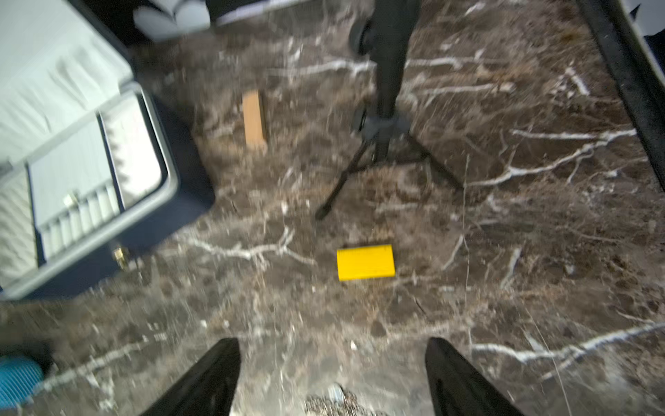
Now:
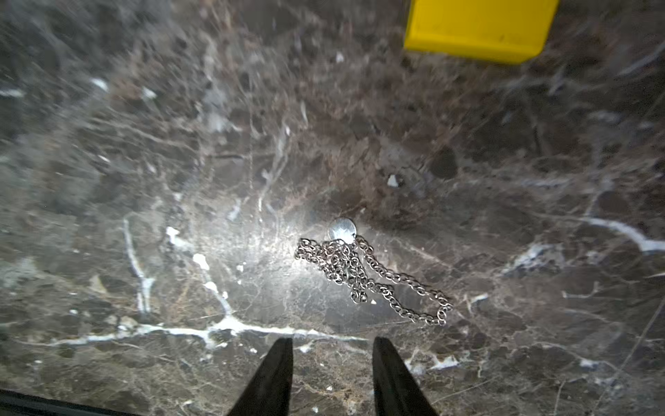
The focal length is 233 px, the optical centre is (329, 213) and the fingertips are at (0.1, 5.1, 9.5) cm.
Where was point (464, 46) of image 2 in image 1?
[366, 273]
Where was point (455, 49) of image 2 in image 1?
[361, 277]
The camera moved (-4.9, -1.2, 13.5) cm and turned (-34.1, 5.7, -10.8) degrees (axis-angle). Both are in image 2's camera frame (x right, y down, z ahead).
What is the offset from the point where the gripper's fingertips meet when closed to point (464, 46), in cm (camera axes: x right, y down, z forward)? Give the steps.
Same point in image 1: (366, 273)
Lens distortion: small
Without the rotation = (366, 273) rotated by (34.1, -5.7, 10.8) degrees = (344, 134)
Parallax in x = 344 − 464 = -120 px
Pixels from centre = 344 − 329 = 15 px
Depth = (focal length × move right − pixels from centre × move ahead) ÷ parallax = (233 × (-4.9) − 15 × 13.5) ÷ (-120) = (-1141.7 − 202.5) ÷ (-120) = -1344.2 ÷ (-120) = 11.2 cm
Right of the camera ≈ 6.5 cm
Down from the camera ≈ -7.5 cm
Offset = (right, down, depth) − fingertips = (6.5, -7.5, 11.2) − (0.1, 5.1, 9.5) = (6.4, -12.6, 1.7) cm
Between the fingers? no
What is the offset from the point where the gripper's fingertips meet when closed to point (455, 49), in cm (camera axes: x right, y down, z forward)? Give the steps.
Same point in image 1: (361, 277)
Lens distortion: small
Without the rotation = (361, 277) rotated by (34.1, -5.7, 10.8) degrees = (338, 138)
Parallax in x = 338 − 455 = -117 px
Pixels from centre = 338 − 329 = 9 px
Depth = (focal length × move right − pixels from centre × move ahead) ÷ parallax = (233 × (-4.9) − 9 × 13.5) ÷ (-117) = (-1141.7 − 121.5) ÷ (-117) = -1263.2 ÷ (-117) = 10.8 cm
Right of the camera ≈ 5.9 cm
Down from the camera ≈ -7.1 cm
Offset = (right, down, depth) − fingertips = (5.9, -7.1, 10.8) − (0.1, 5.1, 9.5) = (5.8, -12.2, 1.3) cm
Between the fingers? no
